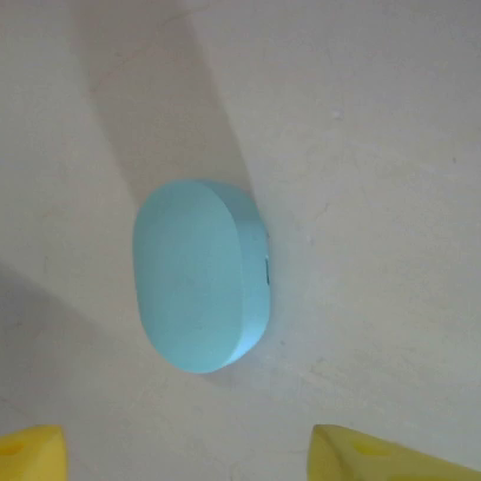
> What is the fingertip distance to the pale blue oval charging case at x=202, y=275 (cm)?
5.4
